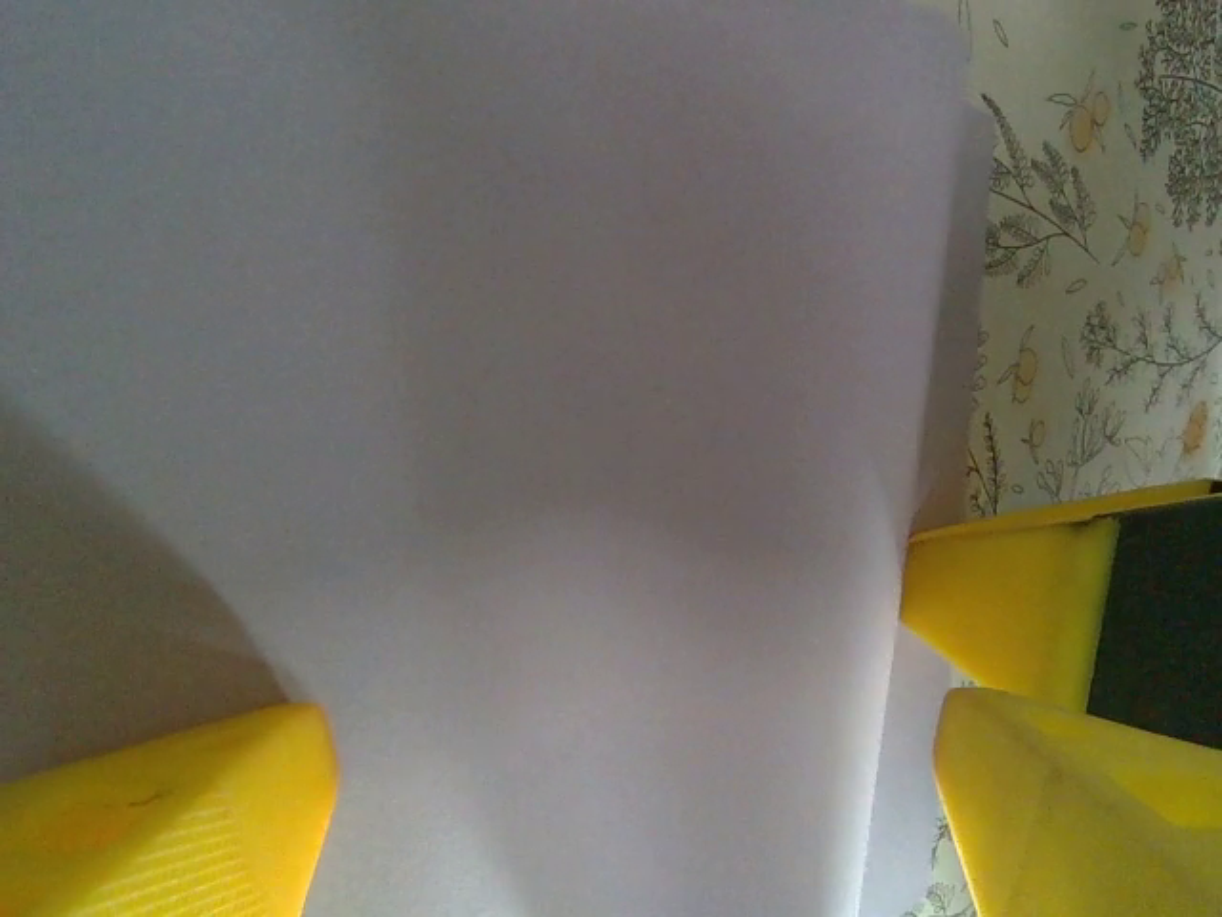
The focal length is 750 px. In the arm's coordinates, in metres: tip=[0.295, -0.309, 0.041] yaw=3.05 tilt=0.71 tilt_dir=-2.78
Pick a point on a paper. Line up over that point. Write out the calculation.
Paper: at (497, 383)
Spot straight below the gripper: (528, 665)
Gap right in the picture ~ -0.004 m
Gap up in the picture ~ 0.043 m
Picture right, in the arm's axes = (cos(yaw), sin(yaw)) = (cos(3.05), sin(3.05)) = (-0.996, 0.091)
Picture up, in the arm's axes = (-sin(yaw), cos(yaw)) = (-0.091, -0.996)
Move = gap right * picture right + gap up * picture up = -0.004 * (-0.996, 0.091) + 0.043 * (-0.091, -0.996) = (0.000, -0.043) m
Goal = tip + move = (0.295, -0.309) + (0.000, -0.043) = (0.295, -0.352) m
Length of the move = sqrt(0.000**2 + (-0.043)**2) = 0.043 m
Lined up before moving (within 0.02 m)? 0.043 >= 0.02, so no
